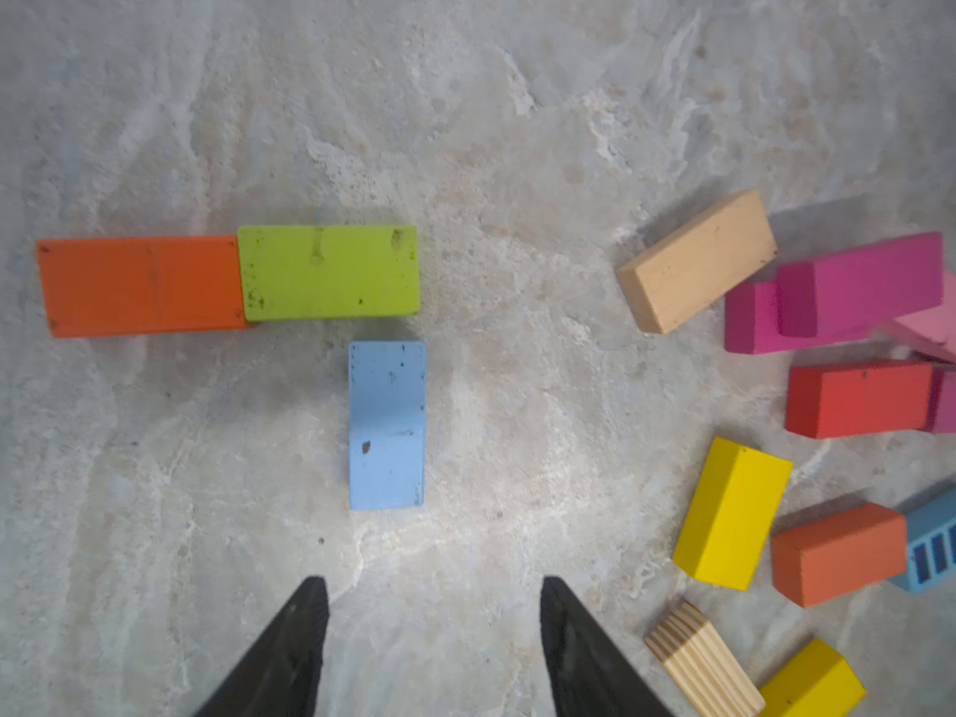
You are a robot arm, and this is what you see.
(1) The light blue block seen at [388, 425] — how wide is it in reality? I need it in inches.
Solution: approx. 1.1 in
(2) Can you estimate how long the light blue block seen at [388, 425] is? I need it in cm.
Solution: approx. 6.0 cm
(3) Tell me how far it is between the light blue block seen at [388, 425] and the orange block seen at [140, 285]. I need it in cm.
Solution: approx. 9.4 cm
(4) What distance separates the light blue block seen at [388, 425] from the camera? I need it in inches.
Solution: approx. 5.9 in
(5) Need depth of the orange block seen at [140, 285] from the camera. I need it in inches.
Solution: approx. 5.2 in
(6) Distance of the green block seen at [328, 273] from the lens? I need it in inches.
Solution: approx. 5.5 in
